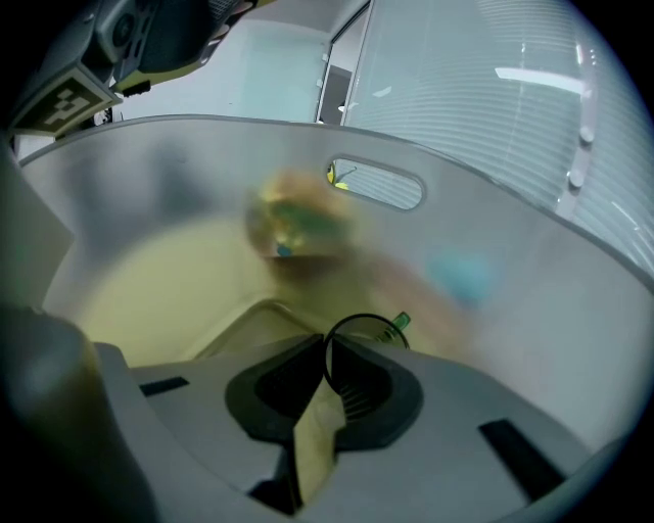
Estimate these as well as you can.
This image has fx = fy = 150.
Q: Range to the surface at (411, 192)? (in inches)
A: Its depth is about 19 inches.
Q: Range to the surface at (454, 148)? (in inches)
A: Its depth is about 12 inches.
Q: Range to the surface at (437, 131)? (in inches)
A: Its depth is about 13 inches.
